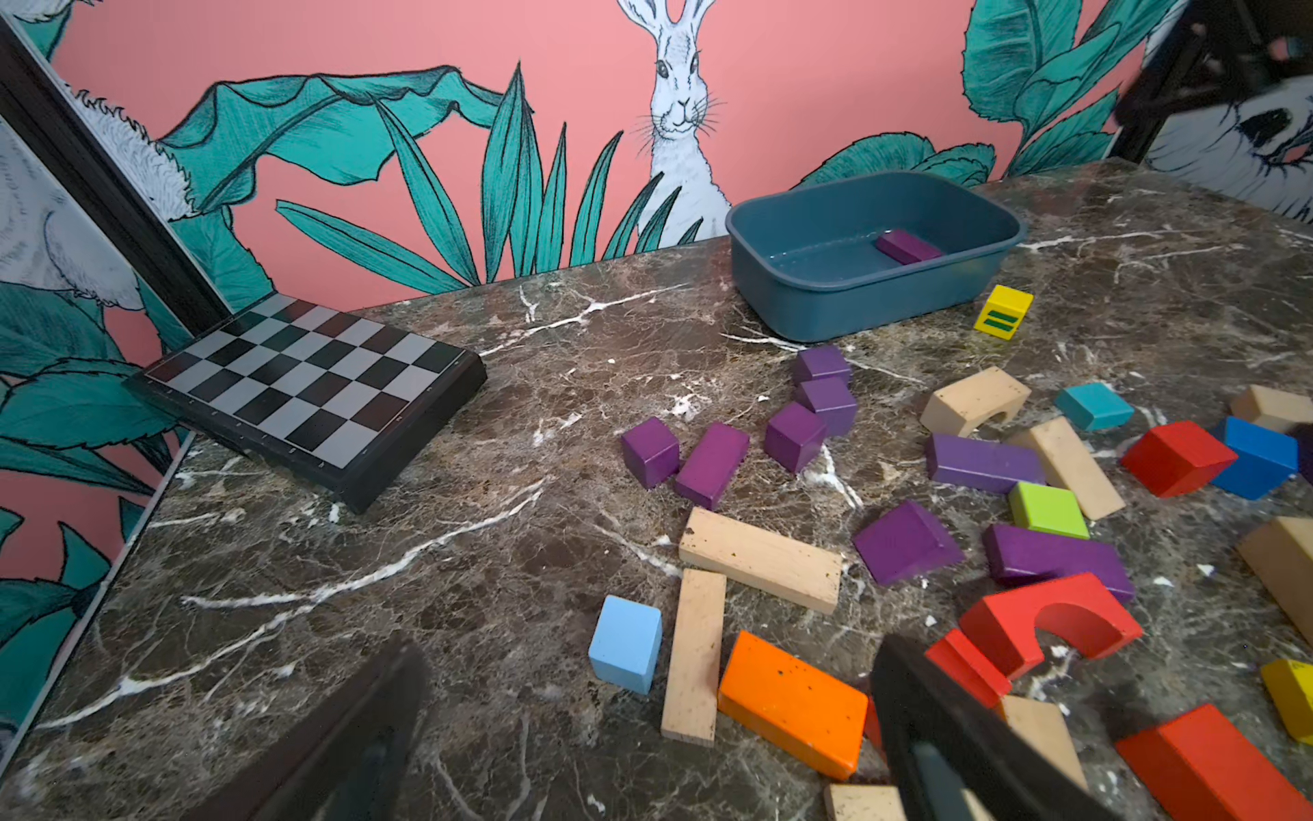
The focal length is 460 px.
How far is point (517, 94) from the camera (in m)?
0.456
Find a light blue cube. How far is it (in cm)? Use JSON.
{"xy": [624, 644], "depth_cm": 22.1}
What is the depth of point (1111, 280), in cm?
44.3
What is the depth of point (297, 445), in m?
0.329
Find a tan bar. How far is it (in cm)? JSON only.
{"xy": [695, 655], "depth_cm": 23.1}
